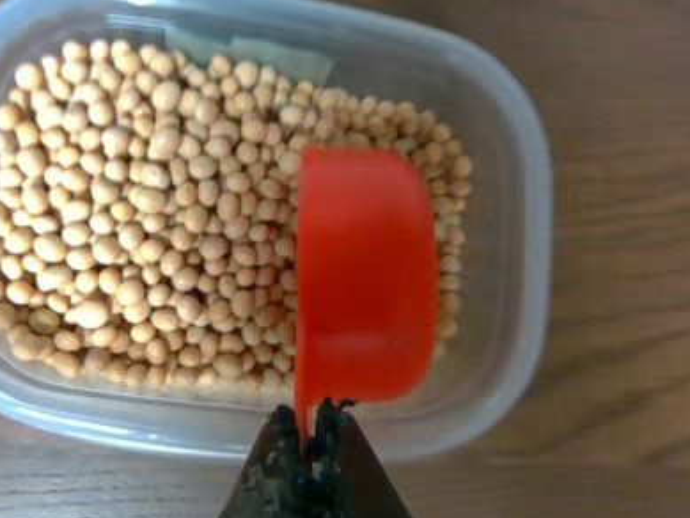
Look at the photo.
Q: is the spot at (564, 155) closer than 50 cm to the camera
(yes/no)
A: yes
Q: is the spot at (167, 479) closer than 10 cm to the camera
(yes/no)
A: no
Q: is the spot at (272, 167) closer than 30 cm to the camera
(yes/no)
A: yes
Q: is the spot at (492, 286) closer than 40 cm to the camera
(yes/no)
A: yes
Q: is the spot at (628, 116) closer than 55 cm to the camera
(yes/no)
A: yes
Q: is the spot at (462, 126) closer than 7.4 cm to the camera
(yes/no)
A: no
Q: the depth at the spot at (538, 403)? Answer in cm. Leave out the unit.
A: 24.2
